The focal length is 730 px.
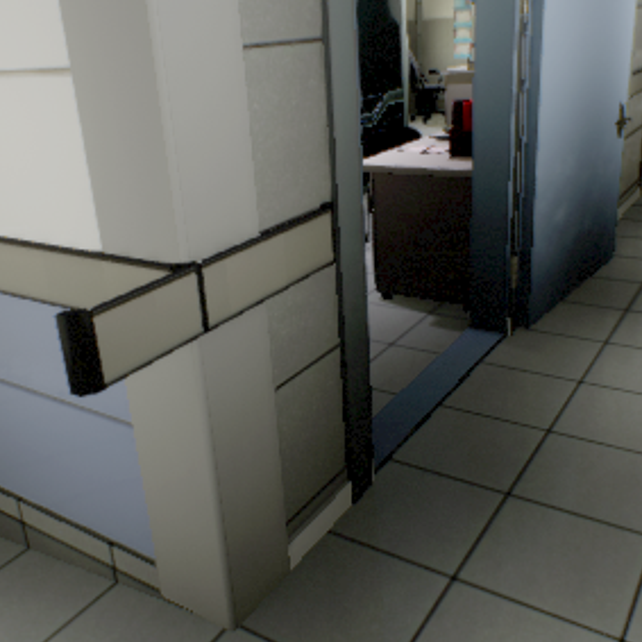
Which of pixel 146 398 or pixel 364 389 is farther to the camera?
pixel 364 389

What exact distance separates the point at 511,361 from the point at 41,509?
2.32m

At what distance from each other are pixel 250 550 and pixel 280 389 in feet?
1.59

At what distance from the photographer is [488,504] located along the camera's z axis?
2669mm

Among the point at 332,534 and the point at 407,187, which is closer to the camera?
the point at 332,534

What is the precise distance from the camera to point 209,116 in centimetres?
172

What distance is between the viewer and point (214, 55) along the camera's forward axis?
170 cm

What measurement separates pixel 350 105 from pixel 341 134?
0.33ft

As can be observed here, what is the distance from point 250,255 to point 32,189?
66 centimetres

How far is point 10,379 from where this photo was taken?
8.00ft

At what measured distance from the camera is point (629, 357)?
12.1 ft

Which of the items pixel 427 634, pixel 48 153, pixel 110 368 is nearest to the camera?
pixel 110 368

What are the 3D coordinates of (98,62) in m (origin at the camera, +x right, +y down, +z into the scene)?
(-0.52, -0.60, 1.66)

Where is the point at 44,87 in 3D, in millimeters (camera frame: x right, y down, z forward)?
(-713, -601, 1832)

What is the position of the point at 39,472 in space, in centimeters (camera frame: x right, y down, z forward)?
(-100, 53, 255)

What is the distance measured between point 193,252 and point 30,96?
63cm

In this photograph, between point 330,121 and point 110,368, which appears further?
point 330,121

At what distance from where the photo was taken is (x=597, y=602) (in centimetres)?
221

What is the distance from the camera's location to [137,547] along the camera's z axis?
2.37 m

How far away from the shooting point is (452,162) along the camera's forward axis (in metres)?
4.17

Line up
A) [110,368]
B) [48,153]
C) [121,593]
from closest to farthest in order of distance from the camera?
[110,368], [48,153], [121,593]

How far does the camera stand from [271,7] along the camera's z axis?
6.19ft

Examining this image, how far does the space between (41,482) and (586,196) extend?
3.41 meters
